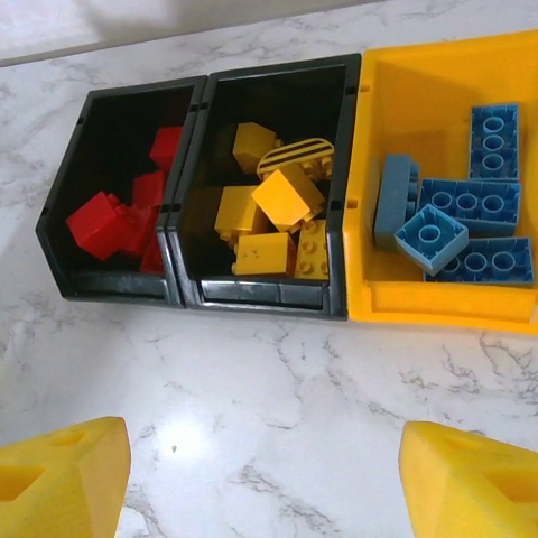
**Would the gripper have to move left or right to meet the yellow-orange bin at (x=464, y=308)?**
To bring the tool in line with the yellow-orange bin at (x=464, y=308), nudge it right.

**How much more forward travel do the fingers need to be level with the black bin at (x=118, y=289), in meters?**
The forward offset of the black bin at (x=118, y=289) from the gripper's fingertips along the tool axis is 0.242 m.

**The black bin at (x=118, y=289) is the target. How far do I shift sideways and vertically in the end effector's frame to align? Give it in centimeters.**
In the gripper's own frame, pointing the fingers straight at the black bin at (x=118, y=289) calls for a shift of 11.7 cm left and 8.6 cm down.

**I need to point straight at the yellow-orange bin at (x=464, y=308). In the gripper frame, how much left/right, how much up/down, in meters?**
The alignment correction needed for the yellow-orange bin at (x=464, y=308) in gripper coordinates is 0.117 m right and 0.056 m down.

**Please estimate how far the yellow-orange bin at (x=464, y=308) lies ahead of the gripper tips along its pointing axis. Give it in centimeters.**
Along the gripper's pointing direction, the yellow-orange bin at (x=464, y=308) lies ahead of the fingertips by 15.9 cm.

